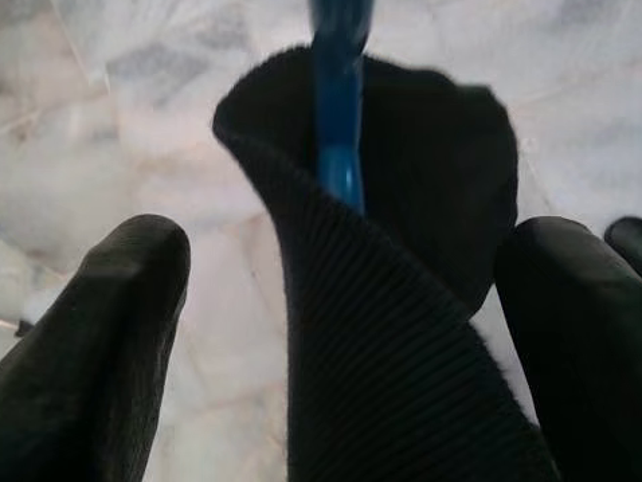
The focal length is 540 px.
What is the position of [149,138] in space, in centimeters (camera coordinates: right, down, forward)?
(-25.5, -15.1, 79.0)

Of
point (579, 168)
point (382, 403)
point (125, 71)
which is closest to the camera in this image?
point (382, 403)

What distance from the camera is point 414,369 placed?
0.066m

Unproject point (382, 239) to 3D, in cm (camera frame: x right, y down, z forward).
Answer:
(0.8, 0.0, 7.1)

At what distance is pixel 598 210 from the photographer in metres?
0.652

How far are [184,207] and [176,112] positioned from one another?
0.144 metres

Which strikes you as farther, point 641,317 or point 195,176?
point 195,176

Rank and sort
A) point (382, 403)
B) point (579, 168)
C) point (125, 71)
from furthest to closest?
point (125, 71) → point (579, 168) → point (382, 403)

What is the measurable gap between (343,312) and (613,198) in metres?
0.677

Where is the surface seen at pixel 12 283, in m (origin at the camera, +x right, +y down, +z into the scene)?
(-0.481, 0.068, 0.822)

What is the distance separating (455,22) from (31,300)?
740 mm

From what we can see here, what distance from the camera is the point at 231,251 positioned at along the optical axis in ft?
2.459

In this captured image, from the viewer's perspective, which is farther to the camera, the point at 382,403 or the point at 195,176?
the point at 195,176

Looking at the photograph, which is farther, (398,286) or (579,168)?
(579,168)

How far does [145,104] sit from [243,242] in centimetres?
26.4

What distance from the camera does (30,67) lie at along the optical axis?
2.762ft

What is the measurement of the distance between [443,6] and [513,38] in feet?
0.333

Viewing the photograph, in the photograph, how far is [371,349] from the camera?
0.069 metres

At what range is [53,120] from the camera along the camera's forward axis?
2.712 feet

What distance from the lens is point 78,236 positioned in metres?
0.804

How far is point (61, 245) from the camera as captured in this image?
0.809 metres

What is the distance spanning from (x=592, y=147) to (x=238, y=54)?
19.24 inches

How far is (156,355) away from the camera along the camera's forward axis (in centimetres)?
7.9
